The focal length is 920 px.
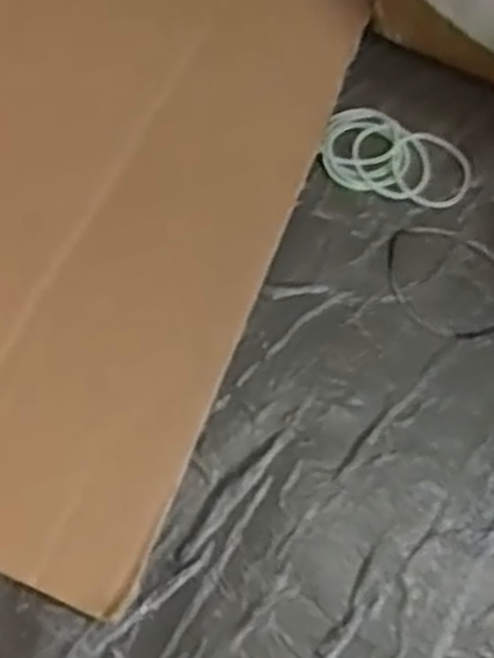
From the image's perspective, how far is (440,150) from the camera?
0.48 metres

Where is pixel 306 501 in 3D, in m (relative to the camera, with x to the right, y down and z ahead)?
(0.023, 0.069, 0.402)

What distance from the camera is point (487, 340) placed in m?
0.44

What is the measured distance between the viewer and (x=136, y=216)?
17.37 inches

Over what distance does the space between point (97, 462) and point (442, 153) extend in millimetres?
236

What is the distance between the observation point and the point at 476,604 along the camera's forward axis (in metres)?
0.39

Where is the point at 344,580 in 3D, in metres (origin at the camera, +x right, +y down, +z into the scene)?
(0.036, 0.096, 0.390)

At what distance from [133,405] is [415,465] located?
0.396 feet

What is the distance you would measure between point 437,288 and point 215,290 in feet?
0.34

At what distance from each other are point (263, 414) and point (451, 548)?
90 mm

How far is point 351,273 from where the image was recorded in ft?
1.48

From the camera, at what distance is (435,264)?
1.502 feet

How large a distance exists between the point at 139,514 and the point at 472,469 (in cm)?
14.0

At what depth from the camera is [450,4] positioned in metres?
0.46

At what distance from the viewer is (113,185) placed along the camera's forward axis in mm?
450

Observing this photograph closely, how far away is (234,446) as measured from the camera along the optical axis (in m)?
0.41

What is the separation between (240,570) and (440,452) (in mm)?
99

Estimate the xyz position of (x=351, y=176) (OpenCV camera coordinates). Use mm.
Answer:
(53, -78, 474)
